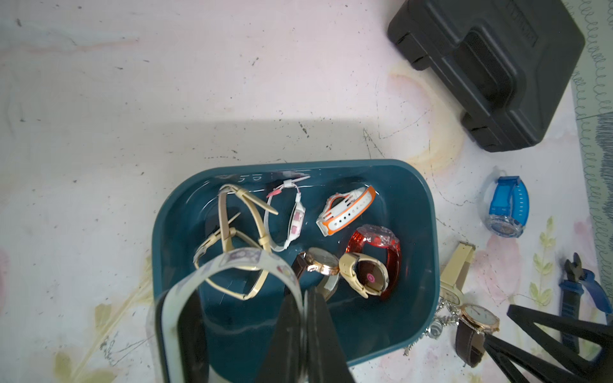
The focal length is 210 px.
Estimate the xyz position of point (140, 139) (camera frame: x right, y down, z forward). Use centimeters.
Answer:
(-15.0, -4.0, 19.9)

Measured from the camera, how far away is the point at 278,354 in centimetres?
6.4

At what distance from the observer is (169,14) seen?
0.207 m

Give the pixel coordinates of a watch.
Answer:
(238,260)

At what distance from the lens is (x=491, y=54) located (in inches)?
9.92

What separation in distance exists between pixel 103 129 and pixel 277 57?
0.178 m

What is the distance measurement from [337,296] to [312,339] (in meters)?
0.196

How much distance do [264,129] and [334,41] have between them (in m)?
0.133

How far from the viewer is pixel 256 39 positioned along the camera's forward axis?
0.755 feet

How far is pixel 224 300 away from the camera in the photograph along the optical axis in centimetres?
21.5

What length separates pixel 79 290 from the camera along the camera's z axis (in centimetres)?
18.5

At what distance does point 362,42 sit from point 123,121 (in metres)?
0.273

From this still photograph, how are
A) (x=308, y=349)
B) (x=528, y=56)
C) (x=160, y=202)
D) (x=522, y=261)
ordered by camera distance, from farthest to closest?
(x=522, y=261)
(x=528, y=56)
(x=160, y=202)
(x=308, y=349)

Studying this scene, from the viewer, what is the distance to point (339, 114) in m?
0.256

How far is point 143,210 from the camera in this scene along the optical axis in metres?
0.199

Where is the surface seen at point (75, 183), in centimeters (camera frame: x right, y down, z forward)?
(-19.6, -0.2, 18.5)

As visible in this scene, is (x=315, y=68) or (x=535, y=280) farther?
(x=535, y=280)

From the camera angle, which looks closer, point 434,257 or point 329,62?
point 434,257
